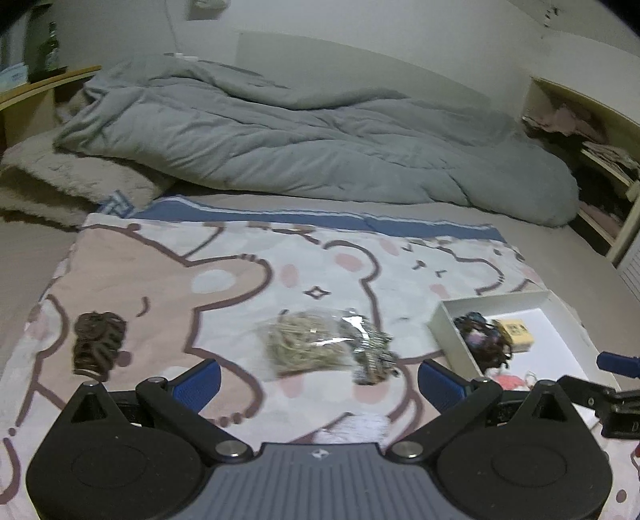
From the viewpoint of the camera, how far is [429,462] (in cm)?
5.8

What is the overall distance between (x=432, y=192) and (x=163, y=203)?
0.680 meters

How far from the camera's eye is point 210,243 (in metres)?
0.467

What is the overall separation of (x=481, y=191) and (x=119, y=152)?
96.7 centimetres

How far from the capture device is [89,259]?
365 mm

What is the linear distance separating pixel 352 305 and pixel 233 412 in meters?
0.224

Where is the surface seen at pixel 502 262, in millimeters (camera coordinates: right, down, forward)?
(416, -70, 588)

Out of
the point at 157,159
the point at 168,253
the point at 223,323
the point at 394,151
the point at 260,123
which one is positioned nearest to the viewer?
the point at 223,323

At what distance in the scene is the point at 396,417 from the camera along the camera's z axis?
1.011 feet

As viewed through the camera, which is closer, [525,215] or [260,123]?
[260,123]

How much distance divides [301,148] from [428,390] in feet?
2.187

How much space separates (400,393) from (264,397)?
15.9cm

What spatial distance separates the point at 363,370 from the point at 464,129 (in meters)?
1.044

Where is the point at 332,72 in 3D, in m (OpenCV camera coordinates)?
(0.048, -0.835, 0.905)

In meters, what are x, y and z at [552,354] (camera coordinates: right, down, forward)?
(0.423, 0.112, 0.414)

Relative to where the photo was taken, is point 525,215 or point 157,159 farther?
point 525,215

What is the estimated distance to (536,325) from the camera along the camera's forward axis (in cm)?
46.3

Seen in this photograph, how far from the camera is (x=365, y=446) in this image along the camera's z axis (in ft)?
0.204

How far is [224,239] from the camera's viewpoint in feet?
1.561

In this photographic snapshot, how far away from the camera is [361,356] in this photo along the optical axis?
13.90 inches

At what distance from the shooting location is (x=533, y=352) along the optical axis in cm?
41.2

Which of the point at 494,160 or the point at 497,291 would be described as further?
the point at 494,160

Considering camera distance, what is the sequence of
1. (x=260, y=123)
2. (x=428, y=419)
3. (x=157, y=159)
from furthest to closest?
(x=260, y=123) > (x=157, y=159) > (x=428, y=419)
